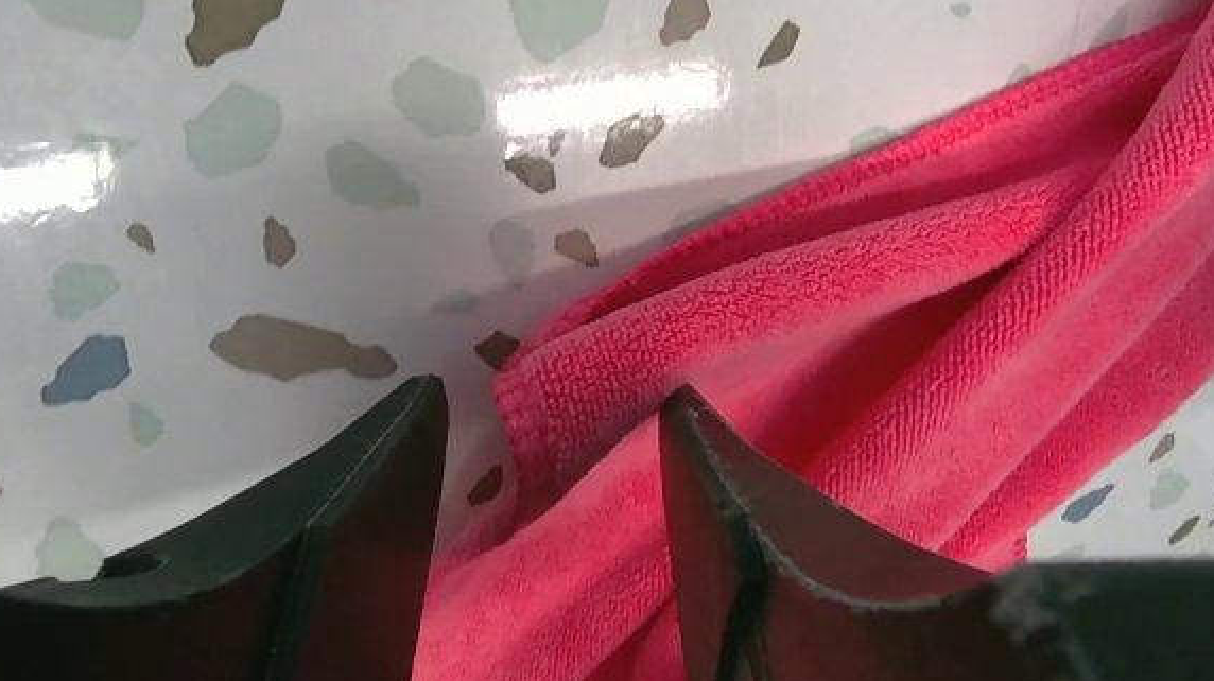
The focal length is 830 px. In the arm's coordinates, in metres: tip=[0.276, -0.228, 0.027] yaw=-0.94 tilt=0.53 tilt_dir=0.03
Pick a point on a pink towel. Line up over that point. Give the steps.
Pink towel: pixel (960, 315)
Spot straight below the gripper: (549, 395)
Gap right in the image: about 0.089 m
Gap up in the image: about 0.003 m
Image right, in the arm's axes = (cos(yaw), sin(yaw)) = (cos(-0.94), sin(-0.94)) = (0.590, -0.808)
Image up, in the arm's axes = (-sin(yaw), cos(yaw)) = (0.808, 0.590)
Move = gap right * image right + gap up * image up = 0.089 * (0.590, -0.808) + 0.003 * (0.808, 0.590) = (0.055, -0.070) m
Goal = tip + move = (0.276, -0.228) + (0.055, -0.070) = (0.331, -0.298) m
Distance to move = sqrt(0.055^2 + (-0.070)^2) = 0.089 m
Lined up to begin with (within 0.02 m)? 0.089 >= 0.02, so no
